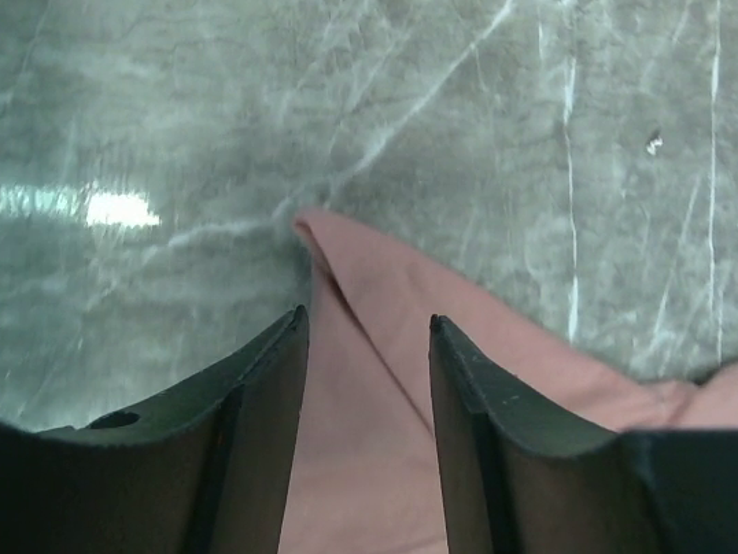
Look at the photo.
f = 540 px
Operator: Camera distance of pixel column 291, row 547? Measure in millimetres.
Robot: 241 millimetres
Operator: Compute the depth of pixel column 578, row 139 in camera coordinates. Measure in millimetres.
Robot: 265 millimetres
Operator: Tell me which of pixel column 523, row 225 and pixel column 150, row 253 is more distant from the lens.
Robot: Pixel column 523, row 225
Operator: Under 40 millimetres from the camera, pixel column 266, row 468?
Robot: No
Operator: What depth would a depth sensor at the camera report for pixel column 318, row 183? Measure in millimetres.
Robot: 228 millimetres
